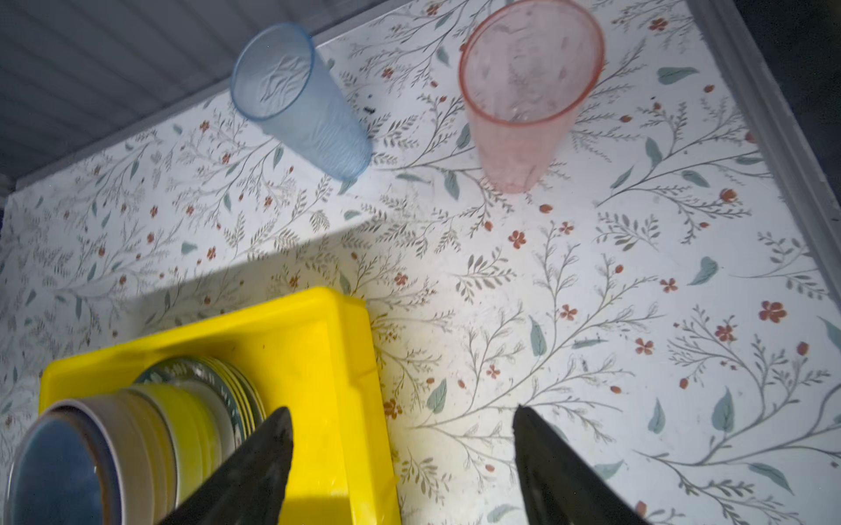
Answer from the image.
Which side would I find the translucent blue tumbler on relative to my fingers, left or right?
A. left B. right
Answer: A
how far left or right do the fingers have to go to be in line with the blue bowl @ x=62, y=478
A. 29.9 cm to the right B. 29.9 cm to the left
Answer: B
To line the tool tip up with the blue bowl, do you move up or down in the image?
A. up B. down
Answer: B
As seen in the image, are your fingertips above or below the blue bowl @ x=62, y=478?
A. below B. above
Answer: B
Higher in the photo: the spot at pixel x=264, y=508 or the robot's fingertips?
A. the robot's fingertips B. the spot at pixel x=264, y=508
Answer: A
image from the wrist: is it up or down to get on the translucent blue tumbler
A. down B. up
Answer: B
